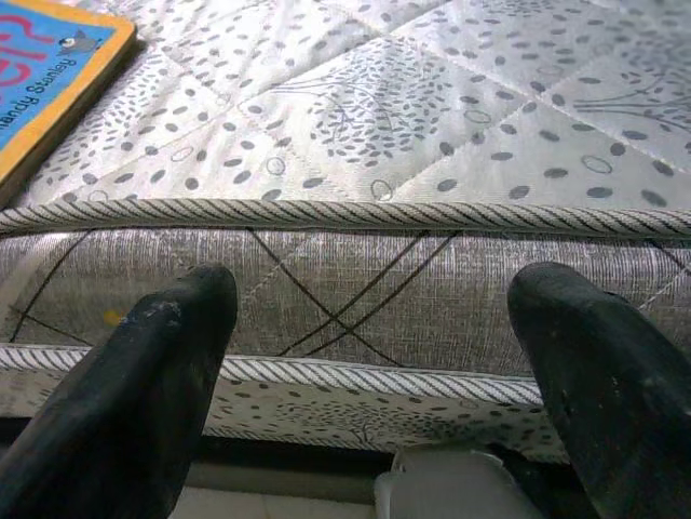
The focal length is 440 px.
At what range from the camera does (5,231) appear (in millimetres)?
183

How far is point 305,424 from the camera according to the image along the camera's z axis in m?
0.259

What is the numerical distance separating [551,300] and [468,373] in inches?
4.07

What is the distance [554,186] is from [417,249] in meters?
0.057

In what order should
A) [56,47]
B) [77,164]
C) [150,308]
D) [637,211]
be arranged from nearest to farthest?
[150,308], [637,211], [77,164], [56,47]

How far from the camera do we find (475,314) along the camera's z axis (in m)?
0.161

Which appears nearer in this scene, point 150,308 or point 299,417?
point 150,308

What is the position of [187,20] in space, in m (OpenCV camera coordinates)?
(-0.106, -0.159, 0.282)

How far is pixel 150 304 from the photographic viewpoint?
72 millimetres

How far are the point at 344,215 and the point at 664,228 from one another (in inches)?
4.33

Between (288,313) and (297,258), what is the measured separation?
0.023m

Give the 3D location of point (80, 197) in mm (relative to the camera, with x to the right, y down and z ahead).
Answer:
(-118, -29, 189)

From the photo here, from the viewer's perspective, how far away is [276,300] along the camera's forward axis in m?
0.171

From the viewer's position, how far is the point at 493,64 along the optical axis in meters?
0.213

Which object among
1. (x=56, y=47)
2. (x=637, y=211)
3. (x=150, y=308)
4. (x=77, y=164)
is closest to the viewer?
(x=150, y=308)

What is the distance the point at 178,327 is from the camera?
68mm

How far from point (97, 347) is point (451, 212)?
0.124 metres

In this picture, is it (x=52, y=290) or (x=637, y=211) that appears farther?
(x=52, y=290)

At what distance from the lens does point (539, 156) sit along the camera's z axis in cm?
17.2

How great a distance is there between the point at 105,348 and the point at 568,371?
74 millimetres

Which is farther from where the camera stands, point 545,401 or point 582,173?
point 582,173

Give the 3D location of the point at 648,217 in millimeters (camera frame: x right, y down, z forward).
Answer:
(103, -16, 149)

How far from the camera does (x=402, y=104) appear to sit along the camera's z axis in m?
0.201
